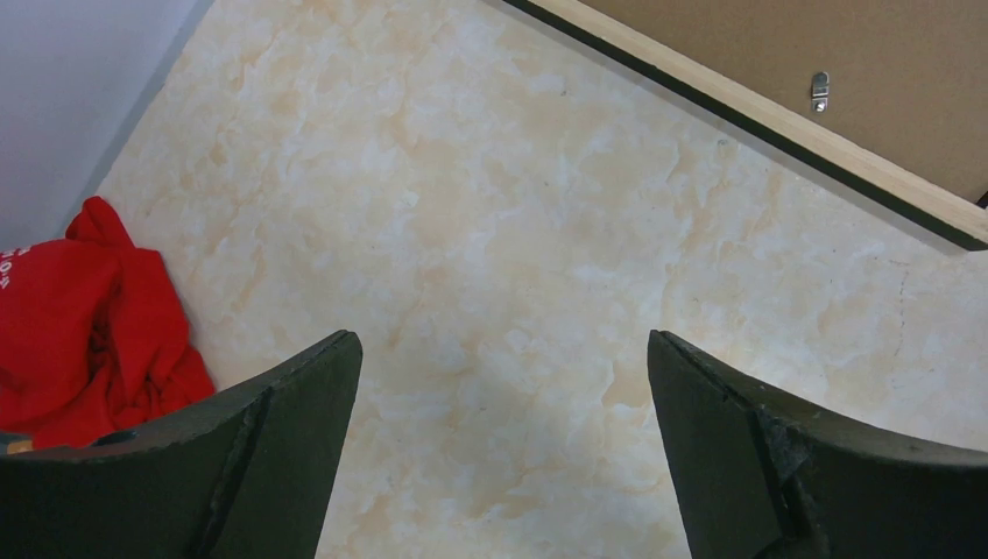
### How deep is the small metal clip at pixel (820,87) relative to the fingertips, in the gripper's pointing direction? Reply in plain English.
Along the tool axis, the small metal clip at pixel (820,87) sits beyond the tool tip by 20.6cm.

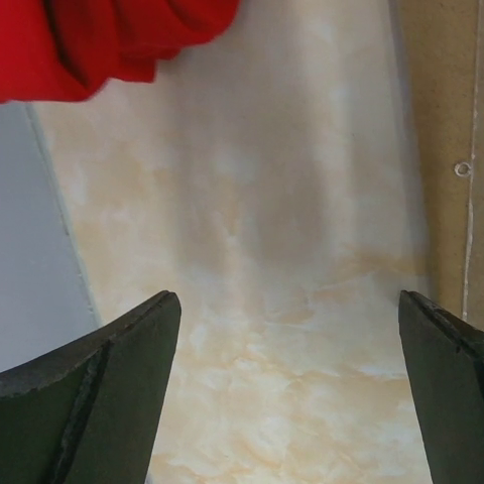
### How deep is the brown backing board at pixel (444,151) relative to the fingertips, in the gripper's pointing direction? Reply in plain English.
Along the tool axis, the brown backing board at pixel (444,151) sits beyond the tool tip by 2.2cm.

